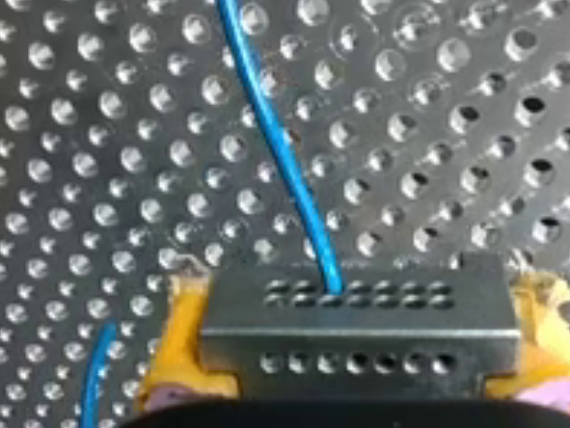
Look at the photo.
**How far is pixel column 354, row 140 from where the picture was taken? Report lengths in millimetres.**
284 mm.

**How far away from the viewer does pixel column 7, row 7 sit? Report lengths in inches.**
12.0 in.

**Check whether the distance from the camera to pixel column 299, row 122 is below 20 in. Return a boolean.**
True

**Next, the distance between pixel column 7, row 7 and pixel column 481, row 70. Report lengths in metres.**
0.159 m.

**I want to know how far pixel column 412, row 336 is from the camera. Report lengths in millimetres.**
112 mm.

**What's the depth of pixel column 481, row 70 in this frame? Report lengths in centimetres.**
25.9 cm.

